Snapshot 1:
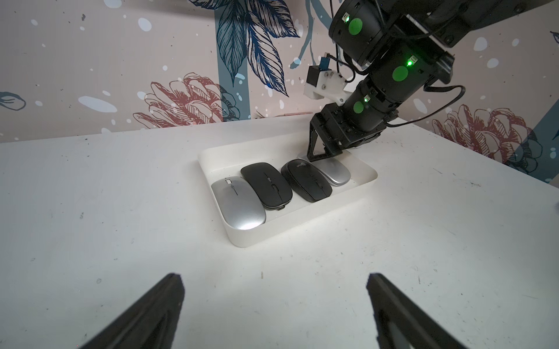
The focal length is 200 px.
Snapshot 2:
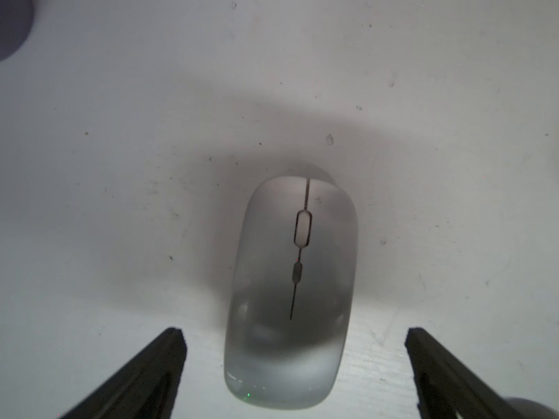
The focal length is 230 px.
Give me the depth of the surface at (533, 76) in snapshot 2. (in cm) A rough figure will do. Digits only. 12
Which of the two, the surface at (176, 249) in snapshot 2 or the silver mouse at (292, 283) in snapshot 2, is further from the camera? surface at (176, 249) in snapshot 2
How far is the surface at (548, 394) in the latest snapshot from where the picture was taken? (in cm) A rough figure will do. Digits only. 13
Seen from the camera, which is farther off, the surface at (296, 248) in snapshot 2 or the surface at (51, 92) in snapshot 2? surface at (51, 92) in snapshot 2
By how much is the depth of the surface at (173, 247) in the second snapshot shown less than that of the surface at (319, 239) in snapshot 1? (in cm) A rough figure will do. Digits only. 14
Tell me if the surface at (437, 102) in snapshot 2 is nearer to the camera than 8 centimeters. Nope
